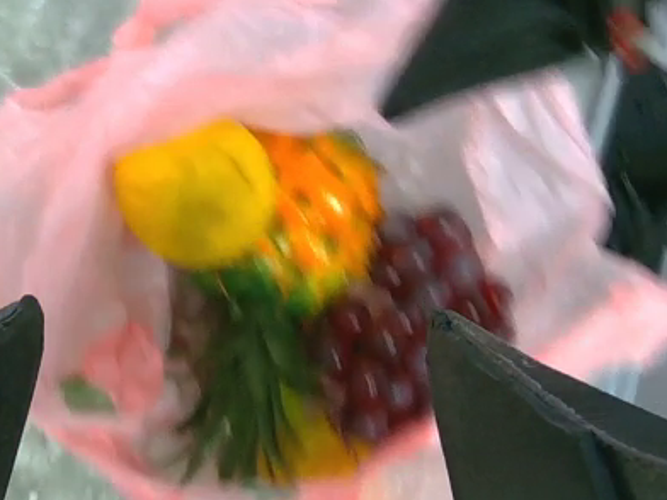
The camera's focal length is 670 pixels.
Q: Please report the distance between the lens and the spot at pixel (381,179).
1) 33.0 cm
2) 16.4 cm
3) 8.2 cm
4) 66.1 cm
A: 1) 33.0 cm
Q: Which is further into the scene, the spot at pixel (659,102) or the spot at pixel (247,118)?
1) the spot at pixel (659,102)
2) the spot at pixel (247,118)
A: 1) the spot at pixel (659,102)
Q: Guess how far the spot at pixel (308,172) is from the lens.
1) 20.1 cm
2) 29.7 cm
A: 2) 29.7 cm
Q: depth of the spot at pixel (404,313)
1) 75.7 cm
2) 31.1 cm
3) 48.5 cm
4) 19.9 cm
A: 2) 31.1 cm
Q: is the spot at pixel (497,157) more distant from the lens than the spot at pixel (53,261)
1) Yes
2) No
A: 1) Yes
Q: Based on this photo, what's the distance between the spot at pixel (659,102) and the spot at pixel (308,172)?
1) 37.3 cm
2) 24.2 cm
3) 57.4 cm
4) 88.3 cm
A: 1) 37.3 cm
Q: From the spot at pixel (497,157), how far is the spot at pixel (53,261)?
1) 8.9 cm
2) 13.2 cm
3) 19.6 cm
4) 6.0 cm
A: 3) 19.6 cm
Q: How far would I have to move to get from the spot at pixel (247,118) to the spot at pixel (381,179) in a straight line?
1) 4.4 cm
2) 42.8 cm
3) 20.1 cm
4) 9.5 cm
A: 4) 9.5 cm
